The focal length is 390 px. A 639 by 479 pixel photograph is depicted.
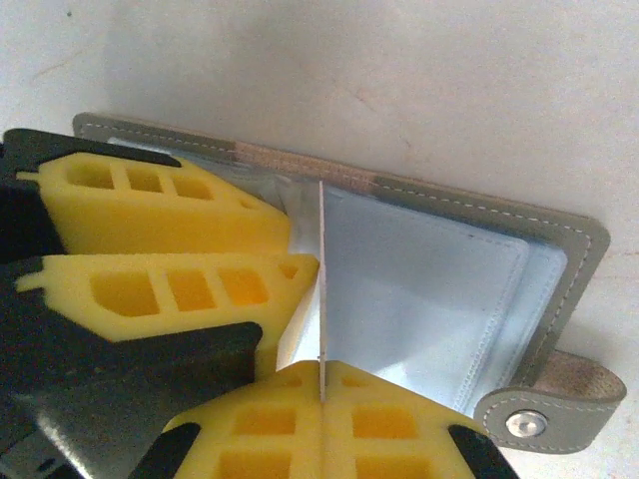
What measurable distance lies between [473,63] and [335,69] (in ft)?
0.108

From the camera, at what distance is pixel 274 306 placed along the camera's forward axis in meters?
0.081

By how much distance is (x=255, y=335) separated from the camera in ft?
0.236

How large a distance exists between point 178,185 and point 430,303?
0.258 feet

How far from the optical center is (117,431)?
0.209ft

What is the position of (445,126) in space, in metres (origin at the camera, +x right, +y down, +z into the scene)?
(0.032, -0.028, 0.096)

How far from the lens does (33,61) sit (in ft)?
0.428

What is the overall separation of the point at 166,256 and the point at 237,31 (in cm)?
6.5

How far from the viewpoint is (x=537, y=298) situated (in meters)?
0.105

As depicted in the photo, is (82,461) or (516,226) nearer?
(82,461)

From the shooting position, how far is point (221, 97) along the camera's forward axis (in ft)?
0.371

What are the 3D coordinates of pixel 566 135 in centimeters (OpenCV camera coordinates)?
(5.7, -2.4, 8.8)

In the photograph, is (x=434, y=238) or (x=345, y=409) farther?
(x=434, y=238)

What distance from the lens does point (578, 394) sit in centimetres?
11.3

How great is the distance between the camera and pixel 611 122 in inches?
3.33

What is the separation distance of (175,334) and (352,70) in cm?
7.5
